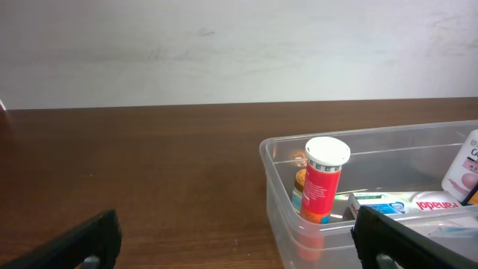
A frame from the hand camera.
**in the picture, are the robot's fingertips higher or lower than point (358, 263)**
higher

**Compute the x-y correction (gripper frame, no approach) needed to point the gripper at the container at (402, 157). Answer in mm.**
220 millimeters to the right, 97 millimeters down

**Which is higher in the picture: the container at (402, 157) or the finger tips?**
the container at (402, 157)

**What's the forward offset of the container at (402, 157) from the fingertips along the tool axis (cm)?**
20.8 centimeters

